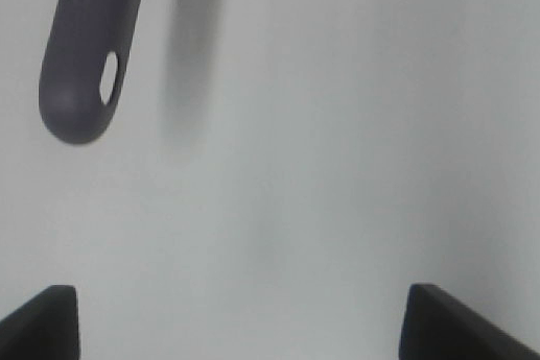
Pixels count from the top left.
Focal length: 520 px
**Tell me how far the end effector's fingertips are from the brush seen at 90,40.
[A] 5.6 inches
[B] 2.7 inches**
[A]

